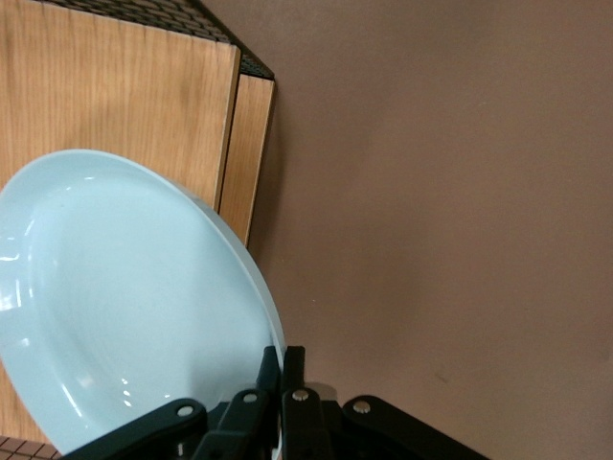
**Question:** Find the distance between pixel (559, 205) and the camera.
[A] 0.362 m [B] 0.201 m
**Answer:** A

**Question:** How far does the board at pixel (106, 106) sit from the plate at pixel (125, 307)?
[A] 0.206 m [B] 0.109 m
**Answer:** B

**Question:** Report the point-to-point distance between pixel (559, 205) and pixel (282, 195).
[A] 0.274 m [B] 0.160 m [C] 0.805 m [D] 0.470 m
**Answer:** A

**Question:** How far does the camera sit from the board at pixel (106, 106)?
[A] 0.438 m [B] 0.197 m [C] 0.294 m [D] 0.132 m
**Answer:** B

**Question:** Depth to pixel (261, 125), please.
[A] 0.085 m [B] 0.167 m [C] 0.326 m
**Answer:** C

